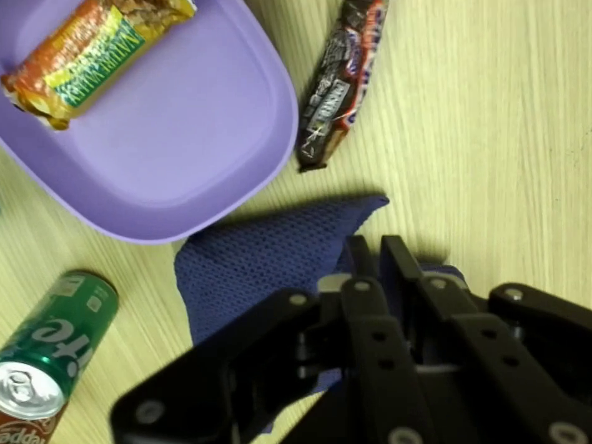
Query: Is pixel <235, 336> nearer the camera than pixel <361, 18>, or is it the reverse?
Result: Pixel <235, 336>.
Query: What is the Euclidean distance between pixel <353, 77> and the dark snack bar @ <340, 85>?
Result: approx 0.4 in
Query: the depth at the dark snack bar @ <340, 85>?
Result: 11.4 in or so.
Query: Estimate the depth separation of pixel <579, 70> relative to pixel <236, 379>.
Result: I'd say 7.8 in.
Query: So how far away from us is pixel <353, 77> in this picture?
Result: I'd say 11.3 in.
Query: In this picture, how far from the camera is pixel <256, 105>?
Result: It's 12.3 in away.
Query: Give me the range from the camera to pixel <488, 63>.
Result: The depth is 11.6 in.
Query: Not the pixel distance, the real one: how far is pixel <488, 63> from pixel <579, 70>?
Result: I'd say 2.3 in.
